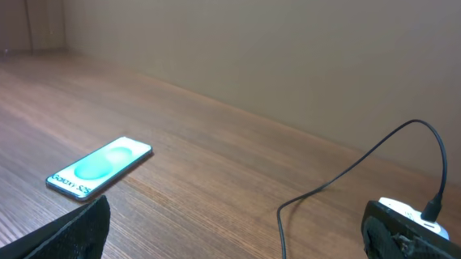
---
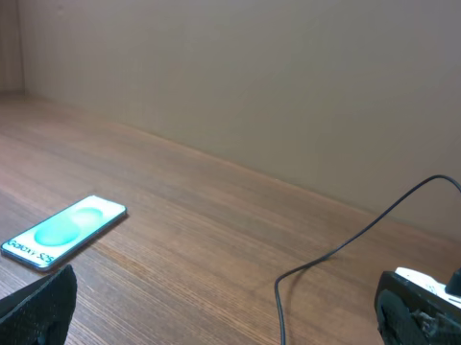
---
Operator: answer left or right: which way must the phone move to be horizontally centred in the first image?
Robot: right
